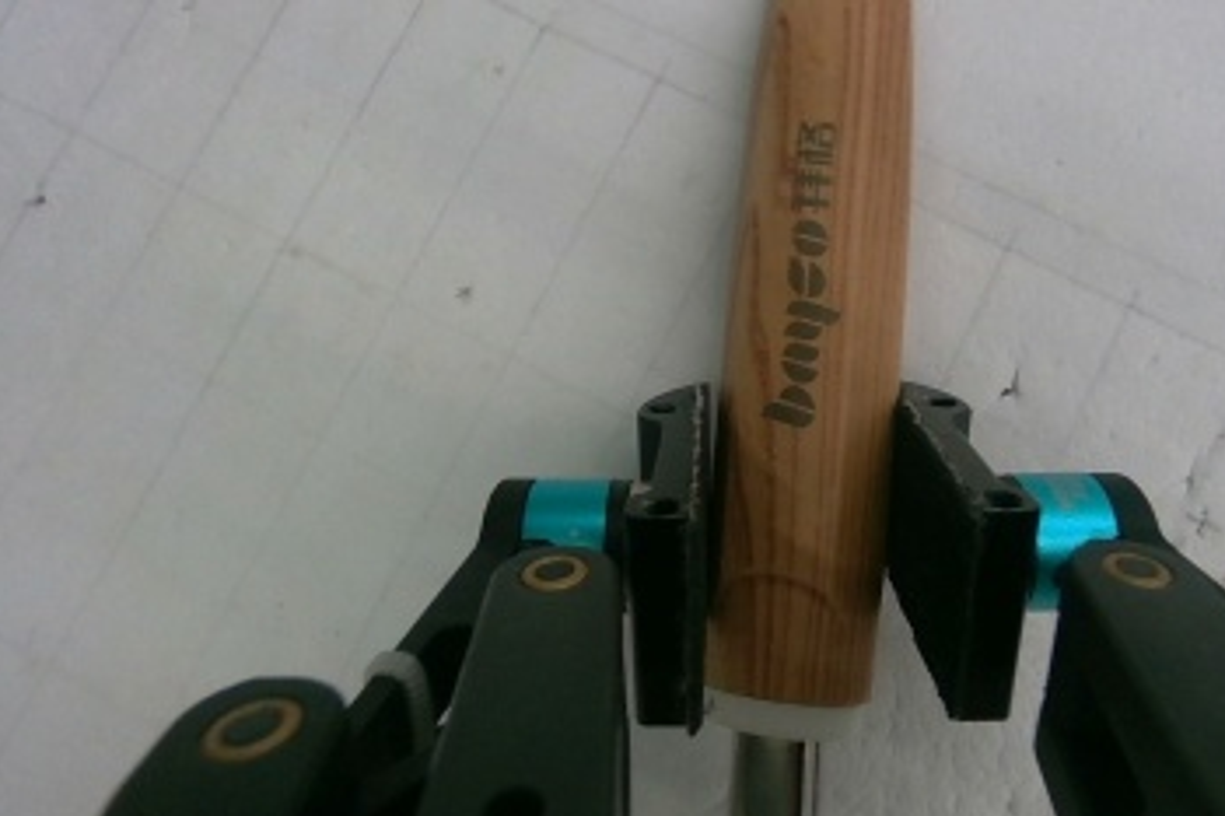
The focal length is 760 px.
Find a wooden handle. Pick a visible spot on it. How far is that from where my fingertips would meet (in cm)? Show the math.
Where the fingertips would meet: at (776, 464), depth ≈ 11.2 cm
Wooden handle: at (824, 232), depth ≈ 8.7 cm
Forward = object depth − fingertip depth = 8.7 − 11.2 = -2.5 cm
Right of the fingertips ≈ 0.3 cm
Down from the fingertips ≈ -2.8 cm
Distance = √(forward² + right² + down²) = √((-2.5)² + 0.3² + (-2.8)²) = 3.8 cm
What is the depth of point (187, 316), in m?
0.109
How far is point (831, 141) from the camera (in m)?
0.088
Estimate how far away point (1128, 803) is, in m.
0.059
